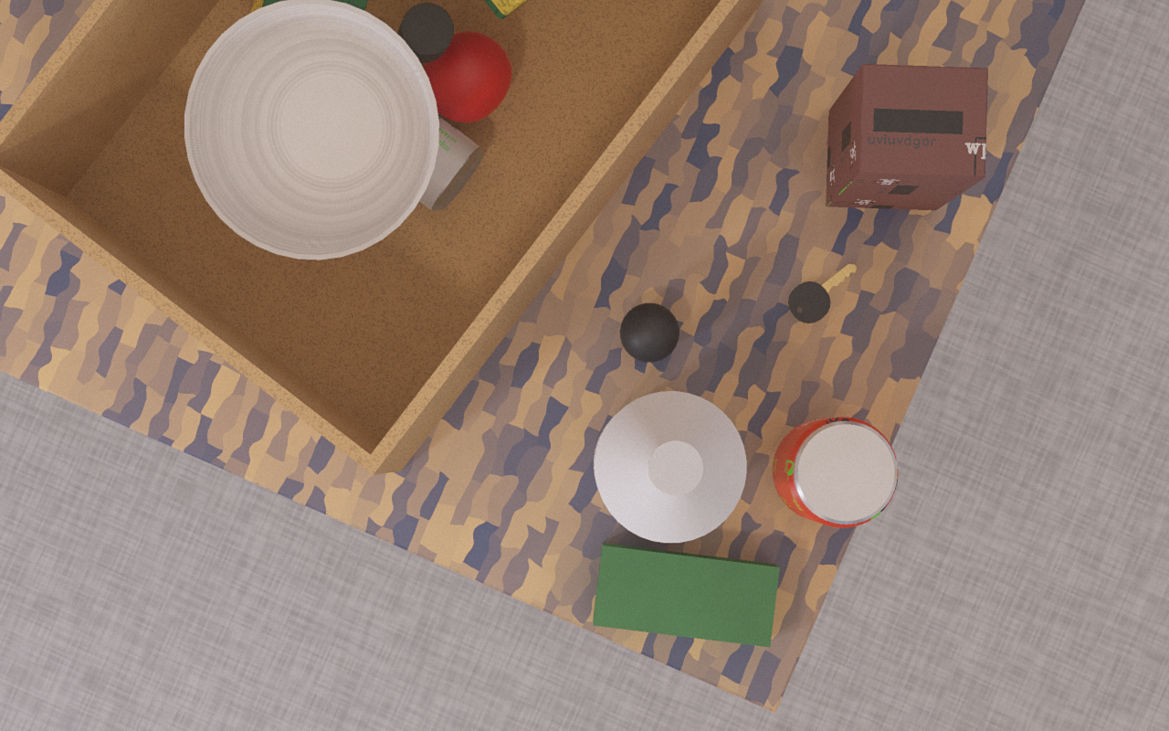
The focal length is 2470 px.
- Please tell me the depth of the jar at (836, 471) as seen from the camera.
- I'd estimate 5.0 feet.
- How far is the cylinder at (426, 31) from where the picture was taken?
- Its depth is about 5.2 feet.
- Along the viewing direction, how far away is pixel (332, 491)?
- The depth is 5.5 feet.
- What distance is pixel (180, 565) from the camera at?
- It's roughly 7.6 feet from the lens.
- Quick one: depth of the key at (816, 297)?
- Estimated at 5.5 feet.
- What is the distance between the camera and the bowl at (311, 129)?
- Estimated at 5.0 feet.
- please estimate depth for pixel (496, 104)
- Somewhere near 5.3 feet.
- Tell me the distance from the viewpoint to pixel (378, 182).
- Maybe 5.0 feet.
